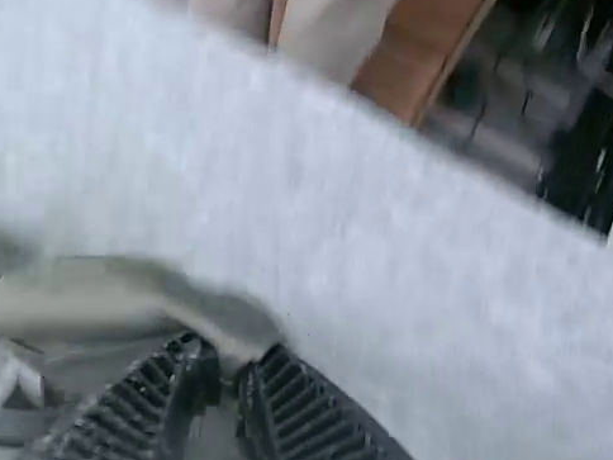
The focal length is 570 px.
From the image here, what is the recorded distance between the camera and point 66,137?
34.5cm

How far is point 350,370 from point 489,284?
101 millimetres

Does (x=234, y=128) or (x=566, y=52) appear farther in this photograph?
(x=566, y=52)

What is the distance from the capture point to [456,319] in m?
0.338

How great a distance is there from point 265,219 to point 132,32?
0.534ft

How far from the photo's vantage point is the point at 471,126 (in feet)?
4.694

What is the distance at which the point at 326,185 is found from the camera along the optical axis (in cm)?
36.2

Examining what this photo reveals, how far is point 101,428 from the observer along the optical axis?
0.092m

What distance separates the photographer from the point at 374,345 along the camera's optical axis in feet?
1.064

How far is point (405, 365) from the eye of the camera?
0.322 metres

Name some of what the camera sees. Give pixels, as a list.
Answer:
- olive shirt [104,312]

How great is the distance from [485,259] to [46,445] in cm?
30.9

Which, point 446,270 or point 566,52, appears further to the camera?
point 566,52

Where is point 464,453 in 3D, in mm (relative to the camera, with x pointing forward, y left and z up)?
(308, -83, -117)

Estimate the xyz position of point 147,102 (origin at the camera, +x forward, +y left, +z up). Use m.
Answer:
(0.366, 0.102, 0.082)

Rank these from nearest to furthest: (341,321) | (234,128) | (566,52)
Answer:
(341,321) < (234,128) < (566,52)

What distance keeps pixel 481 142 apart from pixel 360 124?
110.6 centimetres

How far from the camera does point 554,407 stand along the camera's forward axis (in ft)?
1.071
